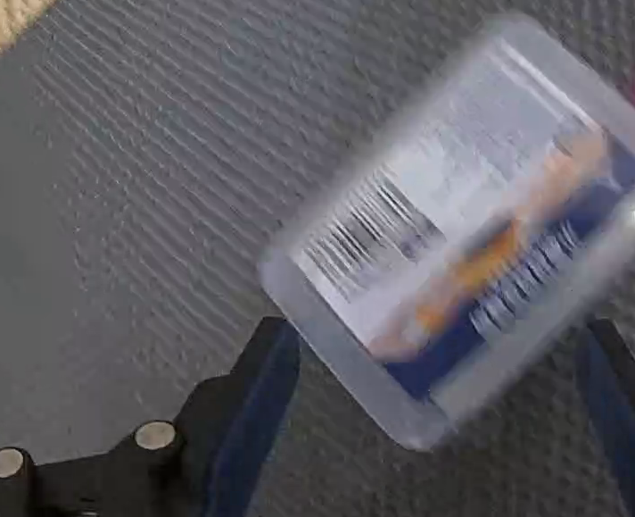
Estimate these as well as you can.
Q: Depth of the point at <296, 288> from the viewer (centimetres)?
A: around 12.3 centimetres
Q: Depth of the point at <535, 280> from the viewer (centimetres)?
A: around 10.1 centimetres
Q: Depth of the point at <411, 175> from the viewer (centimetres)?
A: around 11.1 centimetres
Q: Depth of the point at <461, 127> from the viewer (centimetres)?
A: around 10.7 centimetres
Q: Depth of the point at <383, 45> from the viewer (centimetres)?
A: around 14.9 centimetres
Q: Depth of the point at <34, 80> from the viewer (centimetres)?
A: around 21.2 centimetres
